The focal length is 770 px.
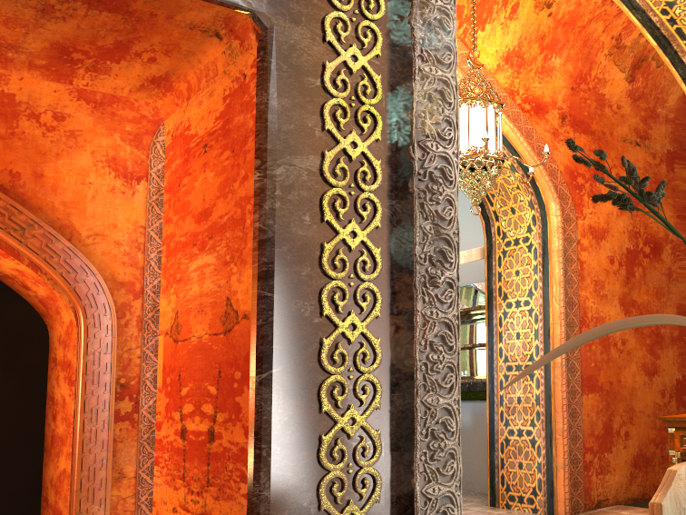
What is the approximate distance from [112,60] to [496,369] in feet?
19.4

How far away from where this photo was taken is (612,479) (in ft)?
25.3

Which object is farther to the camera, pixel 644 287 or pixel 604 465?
pixel 644 287

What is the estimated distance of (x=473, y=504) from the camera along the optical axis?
27.9ft

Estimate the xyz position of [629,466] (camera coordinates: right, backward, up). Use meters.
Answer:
(3.07, -7.86, -2.27)

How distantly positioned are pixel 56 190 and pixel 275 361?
343cm

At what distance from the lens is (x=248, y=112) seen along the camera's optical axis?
9.88 ft

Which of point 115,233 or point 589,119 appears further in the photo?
point 589,119

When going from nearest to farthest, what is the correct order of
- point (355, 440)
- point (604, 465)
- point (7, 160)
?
1. point (355, 440)
2. point (7, 160)
3. point (604, 465)

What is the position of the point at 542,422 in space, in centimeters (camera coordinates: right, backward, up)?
(202, -766, -170)

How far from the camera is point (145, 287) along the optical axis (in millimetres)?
5875

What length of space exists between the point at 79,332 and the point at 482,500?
5.03 metres

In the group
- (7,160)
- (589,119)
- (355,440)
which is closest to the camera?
(355,440)

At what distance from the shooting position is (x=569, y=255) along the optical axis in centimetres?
782

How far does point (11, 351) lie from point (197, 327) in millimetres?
3410

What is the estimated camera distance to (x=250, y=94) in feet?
9.85

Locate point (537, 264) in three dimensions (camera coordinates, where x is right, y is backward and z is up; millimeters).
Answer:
(2006, -7930, -70)

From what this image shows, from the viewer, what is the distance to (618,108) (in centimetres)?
845

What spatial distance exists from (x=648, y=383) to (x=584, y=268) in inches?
63.0

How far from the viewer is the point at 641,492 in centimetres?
790

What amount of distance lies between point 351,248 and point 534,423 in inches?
215

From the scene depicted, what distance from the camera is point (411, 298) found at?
3076mm

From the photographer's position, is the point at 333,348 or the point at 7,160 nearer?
the point at 333,348
